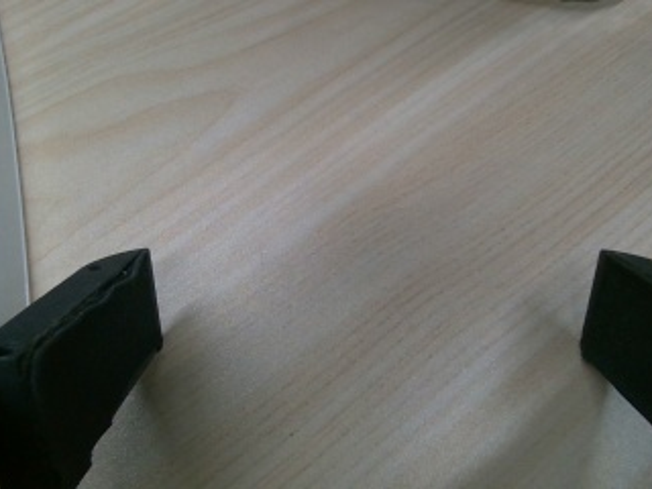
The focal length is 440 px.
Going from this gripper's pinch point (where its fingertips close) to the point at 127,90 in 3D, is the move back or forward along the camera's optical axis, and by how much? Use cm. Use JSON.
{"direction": "forward", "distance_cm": 2.1}

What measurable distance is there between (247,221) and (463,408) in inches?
2.66

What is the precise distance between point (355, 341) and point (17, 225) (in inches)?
3.56

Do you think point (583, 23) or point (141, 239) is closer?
point (141, 239)

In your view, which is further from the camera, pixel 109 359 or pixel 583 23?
pixel 583 23

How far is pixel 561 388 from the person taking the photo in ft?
0.313

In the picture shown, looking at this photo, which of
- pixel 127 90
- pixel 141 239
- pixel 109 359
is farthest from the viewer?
pixel 127 90

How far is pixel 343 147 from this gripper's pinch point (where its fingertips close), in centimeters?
3.6

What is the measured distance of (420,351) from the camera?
3.92 inches

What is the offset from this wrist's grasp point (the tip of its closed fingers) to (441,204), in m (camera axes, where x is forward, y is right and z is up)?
(0.002, 0.019, 0.018)

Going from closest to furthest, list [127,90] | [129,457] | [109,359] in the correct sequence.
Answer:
[109,359]
[129,457]
[127,90]

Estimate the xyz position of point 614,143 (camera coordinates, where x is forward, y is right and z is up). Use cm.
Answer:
(12.2, 8.1, 2.8)

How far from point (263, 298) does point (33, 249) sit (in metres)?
0.061

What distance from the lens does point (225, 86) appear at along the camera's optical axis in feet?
0.440

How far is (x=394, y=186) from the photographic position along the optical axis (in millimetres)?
118

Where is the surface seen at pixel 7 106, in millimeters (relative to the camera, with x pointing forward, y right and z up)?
(131, -94, 41)

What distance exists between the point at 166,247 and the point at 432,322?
0.068 m

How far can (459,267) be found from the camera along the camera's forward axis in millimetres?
108

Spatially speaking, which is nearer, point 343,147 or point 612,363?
point 612,363

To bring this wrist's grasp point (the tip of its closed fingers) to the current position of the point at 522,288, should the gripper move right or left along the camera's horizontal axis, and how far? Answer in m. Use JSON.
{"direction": "right", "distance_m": 0.036}

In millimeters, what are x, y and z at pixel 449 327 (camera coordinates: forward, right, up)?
(102, 28, -19)

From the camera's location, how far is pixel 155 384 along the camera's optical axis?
0.098 m

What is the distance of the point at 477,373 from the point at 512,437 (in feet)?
0.046

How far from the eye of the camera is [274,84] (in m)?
0.134

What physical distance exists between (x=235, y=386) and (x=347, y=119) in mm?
79

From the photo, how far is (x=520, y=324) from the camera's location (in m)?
0.102

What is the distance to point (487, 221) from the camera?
0.113 metres
